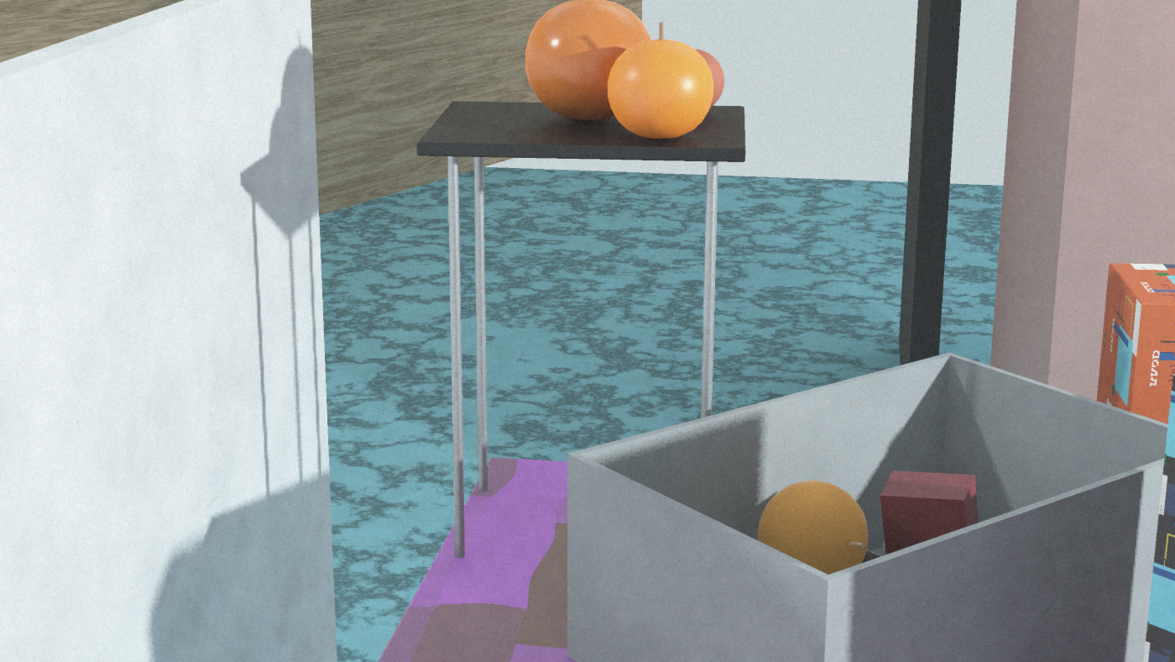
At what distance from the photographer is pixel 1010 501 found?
1.13 meters

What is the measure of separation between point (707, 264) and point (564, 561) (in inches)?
8.31

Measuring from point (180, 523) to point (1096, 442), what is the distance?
0.53 metres

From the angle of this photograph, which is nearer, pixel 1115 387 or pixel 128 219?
pixel 128 219

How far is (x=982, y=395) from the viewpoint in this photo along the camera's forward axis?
3.724 feet

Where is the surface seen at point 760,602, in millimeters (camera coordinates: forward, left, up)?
(874, -83, -130)

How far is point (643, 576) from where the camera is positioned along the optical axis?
94.8 cm

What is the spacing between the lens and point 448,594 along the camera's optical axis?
3.591ft

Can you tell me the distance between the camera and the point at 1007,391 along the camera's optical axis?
1.12 meters

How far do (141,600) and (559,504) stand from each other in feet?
1.07

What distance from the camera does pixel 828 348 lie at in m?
3.94

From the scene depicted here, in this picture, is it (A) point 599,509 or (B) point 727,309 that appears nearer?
(A) point 599,509

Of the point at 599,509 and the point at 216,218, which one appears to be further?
the point at 216,218

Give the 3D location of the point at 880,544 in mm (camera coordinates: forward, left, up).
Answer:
(1155, -185, -135)

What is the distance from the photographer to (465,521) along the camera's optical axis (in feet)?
3.94

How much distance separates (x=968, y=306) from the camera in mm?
4247

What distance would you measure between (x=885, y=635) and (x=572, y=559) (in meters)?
0.20
